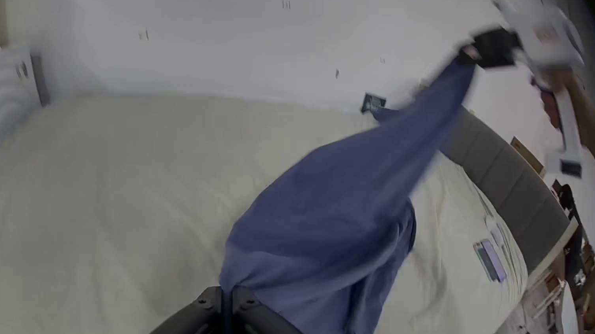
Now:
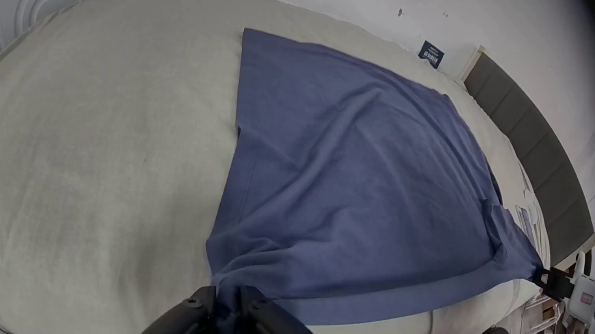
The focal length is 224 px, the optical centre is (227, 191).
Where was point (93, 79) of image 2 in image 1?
[57, 253]
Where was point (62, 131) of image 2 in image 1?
[46, 310]
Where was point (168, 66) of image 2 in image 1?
[112, 240]
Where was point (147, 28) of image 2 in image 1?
[93, 176]
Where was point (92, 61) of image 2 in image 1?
[51, 225]
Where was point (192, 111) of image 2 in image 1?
[134, 294]
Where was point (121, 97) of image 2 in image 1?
[81, 279]
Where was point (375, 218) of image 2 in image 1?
out of view
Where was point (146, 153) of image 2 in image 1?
out of view
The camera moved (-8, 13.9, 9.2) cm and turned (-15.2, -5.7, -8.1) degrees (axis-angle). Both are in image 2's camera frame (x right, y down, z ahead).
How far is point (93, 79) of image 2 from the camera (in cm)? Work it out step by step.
In image 1: (57, 253)
Lens distortion: too large to triangulate
Depth by eye ≈ 25.6 cm
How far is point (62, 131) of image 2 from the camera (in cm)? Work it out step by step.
In image 1: (46, 310)
Lens distortion: too large to triangulate
Depth by eye ≈ 20.4 cm
